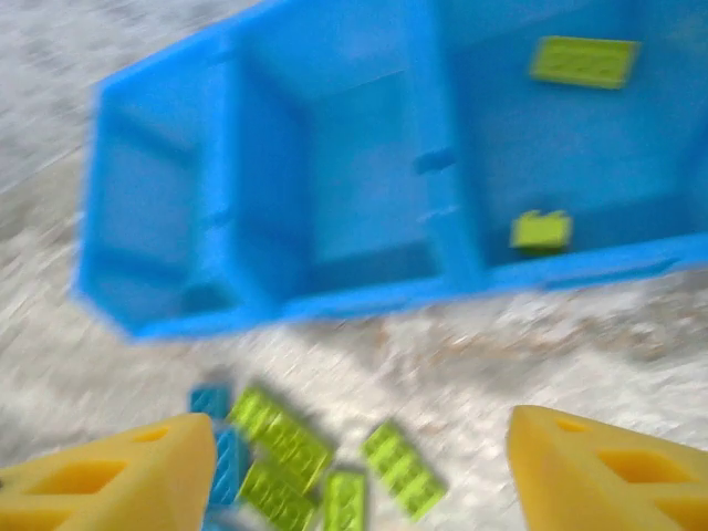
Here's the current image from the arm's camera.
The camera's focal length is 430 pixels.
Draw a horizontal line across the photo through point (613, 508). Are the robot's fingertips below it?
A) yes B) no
B)
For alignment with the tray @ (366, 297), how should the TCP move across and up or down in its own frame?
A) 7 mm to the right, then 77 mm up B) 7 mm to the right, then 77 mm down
B)
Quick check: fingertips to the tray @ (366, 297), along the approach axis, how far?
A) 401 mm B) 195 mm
B)
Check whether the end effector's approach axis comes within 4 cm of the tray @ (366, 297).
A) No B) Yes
A)
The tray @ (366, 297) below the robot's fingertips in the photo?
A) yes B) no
B)
